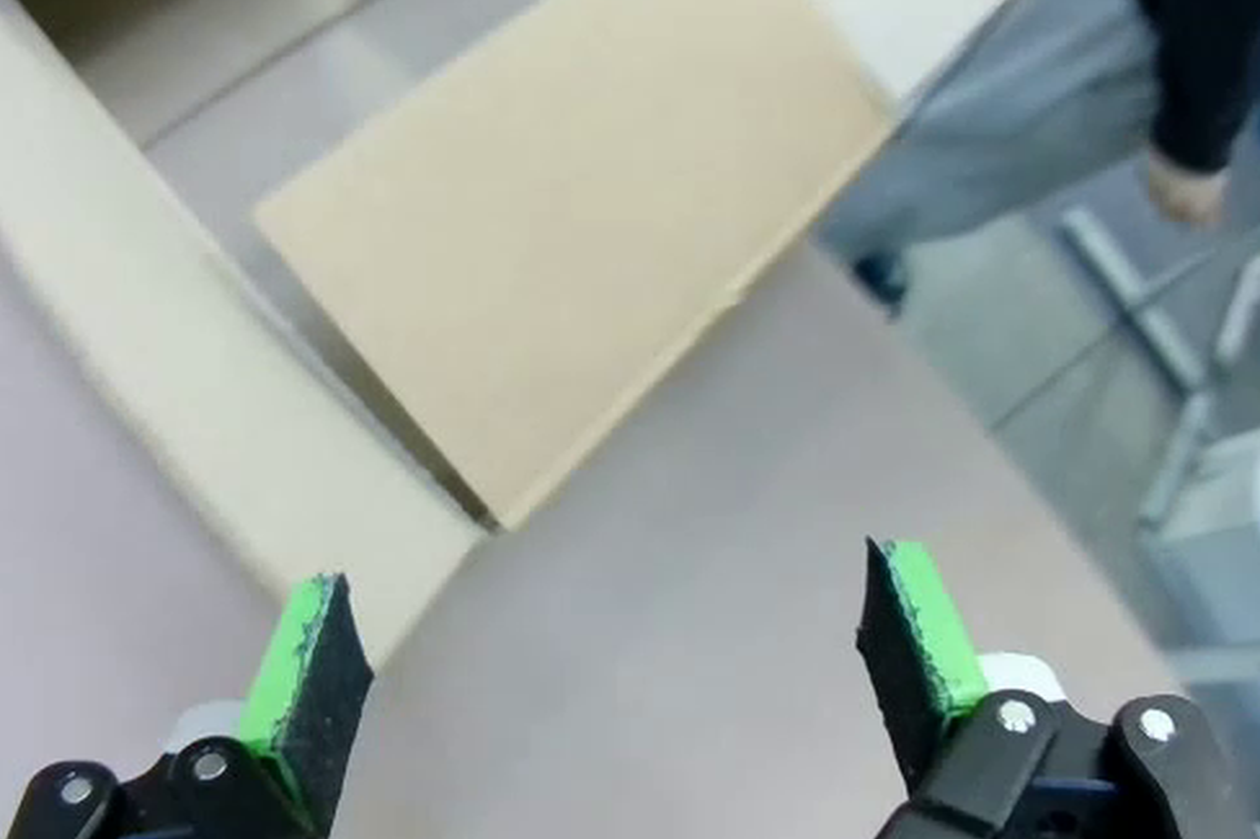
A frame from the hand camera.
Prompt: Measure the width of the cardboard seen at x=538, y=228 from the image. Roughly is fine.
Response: Roughly 0.12 meters.

